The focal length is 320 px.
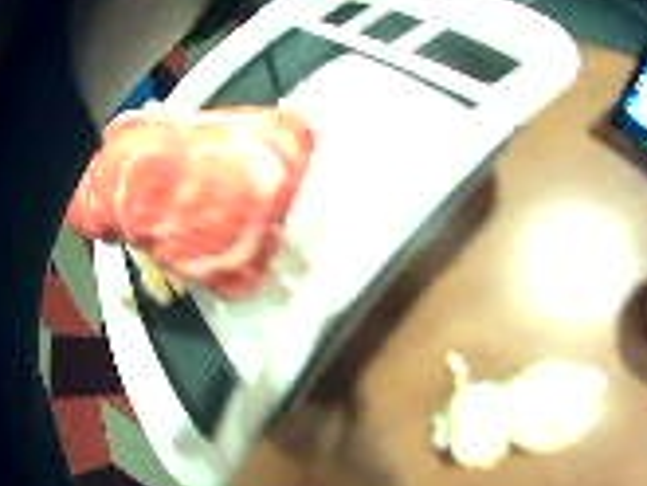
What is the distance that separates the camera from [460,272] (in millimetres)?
236

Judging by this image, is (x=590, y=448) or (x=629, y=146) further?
(x=629, y=146)

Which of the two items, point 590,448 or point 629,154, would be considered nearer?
point 590,448

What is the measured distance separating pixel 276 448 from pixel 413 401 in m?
0.134

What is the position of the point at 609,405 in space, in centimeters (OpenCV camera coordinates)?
(19.1, 12.5, 14.4)

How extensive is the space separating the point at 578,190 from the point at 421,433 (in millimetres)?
248

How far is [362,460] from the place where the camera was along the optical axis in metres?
0.218

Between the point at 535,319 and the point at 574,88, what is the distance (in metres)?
0.270

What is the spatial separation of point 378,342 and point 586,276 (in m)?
0.177

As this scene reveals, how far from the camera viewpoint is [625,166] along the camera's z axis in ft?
0.648

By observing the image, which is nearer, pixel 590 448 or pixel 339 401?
pixel 590 448

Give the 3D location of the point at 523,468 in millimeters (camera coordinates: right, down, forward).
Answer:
(122, 167, 162)

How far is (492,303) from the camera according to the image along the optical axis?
0.709 ft

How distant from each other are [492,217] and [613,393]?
17.9cm

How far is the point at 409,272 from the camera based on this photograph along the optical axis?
253 millimetres

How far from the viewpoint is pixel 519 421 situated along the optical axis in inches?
5.72

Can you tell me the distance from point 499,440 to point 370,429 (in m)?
0.105

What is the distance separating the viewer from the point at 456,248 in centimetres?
24.5

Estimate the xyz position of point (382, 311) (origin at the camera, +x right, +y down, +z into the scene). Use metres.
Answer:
(0.045, 0.054, 0.253)

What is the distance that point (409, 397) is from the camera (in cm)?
22.0

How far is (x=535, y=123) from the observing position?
25.6cm
